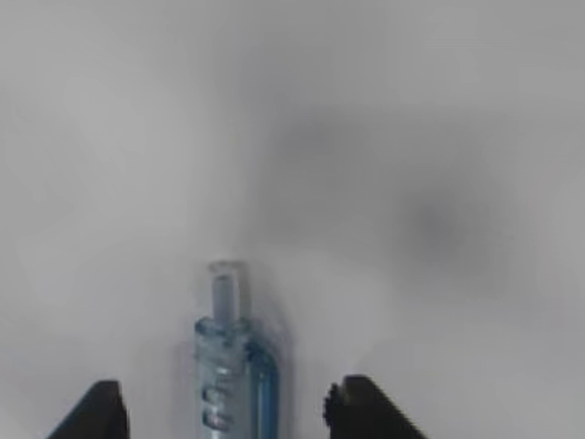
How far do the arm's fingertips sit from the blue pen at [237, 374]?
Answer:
14 millimetres
